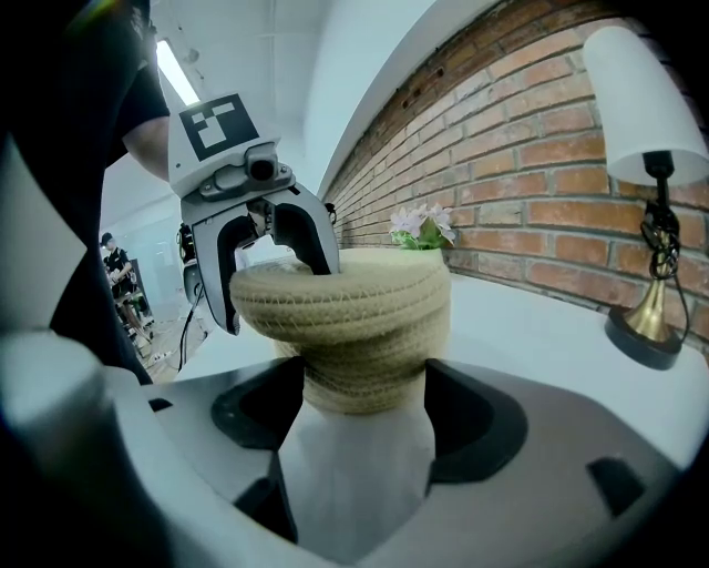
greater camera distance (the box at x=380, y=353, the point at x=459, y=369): The box at x=380, y=353
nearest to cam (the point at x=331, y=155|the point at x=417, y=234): The point at x=417, y=234
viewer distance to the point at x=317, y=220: 5.9 inches
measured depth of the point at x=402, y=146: 21.5 inches
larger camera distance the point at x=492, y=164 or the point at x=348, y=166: The point at x=348, y=166
